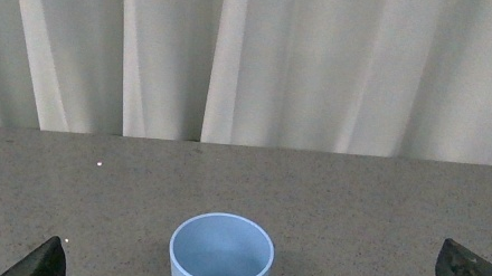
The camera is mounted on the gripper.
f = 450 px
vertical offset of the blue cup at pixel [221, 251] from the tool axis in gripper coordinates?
You'd move 0.190 metres down.
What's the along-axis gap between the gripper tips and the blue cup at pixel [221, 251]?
It's 0.216 metres.
